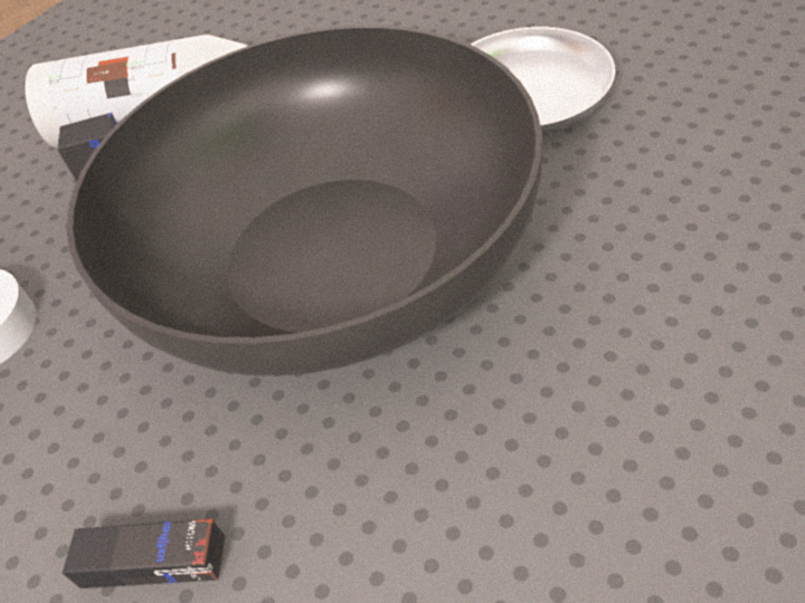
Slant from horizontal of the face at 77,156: 90°
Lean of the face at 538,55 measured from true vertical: 89°
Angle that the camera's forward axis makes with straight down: 42°
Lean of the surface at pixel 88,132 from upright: 90°
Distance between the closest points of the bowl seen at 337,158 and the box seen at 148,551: 6 centimetres
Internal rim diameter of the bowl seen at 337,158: 21 centimetres
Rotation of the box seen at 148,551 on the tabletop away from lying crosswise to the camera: 0°
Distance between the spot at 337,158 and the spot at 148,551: 24 centimetres
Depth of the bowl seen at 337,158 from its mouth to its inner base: 6 centimetres
